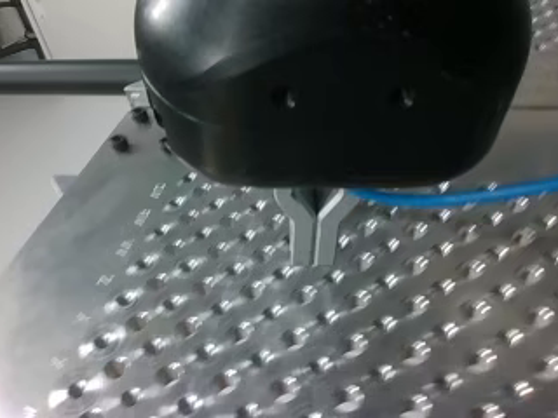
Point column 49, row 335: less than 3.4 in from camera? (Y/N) N
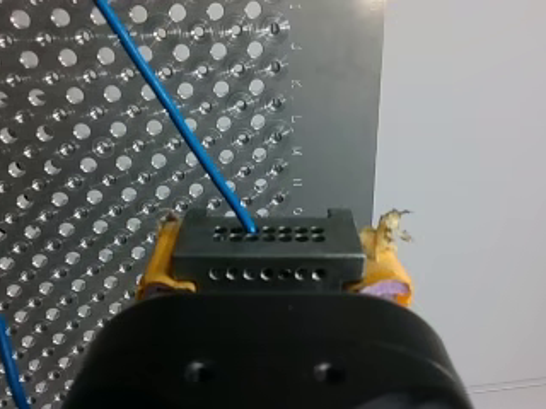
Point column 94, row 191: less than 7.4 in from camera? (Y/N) N
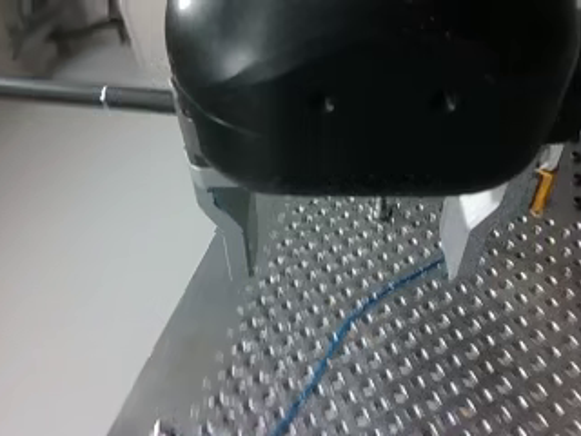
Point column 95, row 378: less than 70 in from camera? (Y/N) Y
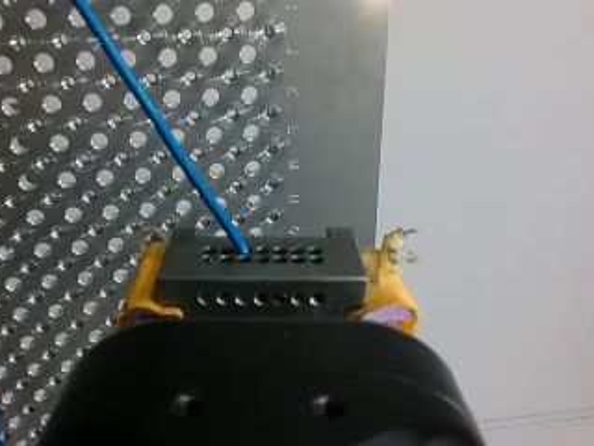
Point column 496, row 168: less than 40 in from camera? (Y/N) Y
